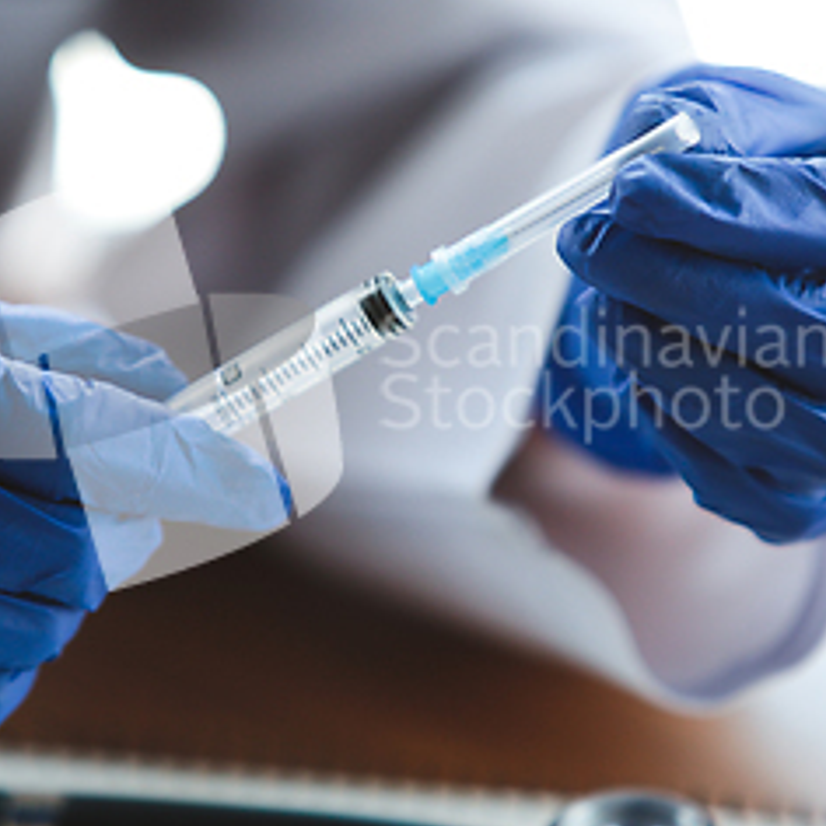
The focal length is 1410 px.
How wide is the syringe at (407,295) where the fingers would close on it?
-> 0.3in
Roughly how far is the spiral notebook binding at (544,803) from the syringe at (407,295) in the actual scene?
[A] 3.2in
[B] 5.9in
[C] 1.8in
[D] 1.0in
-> B
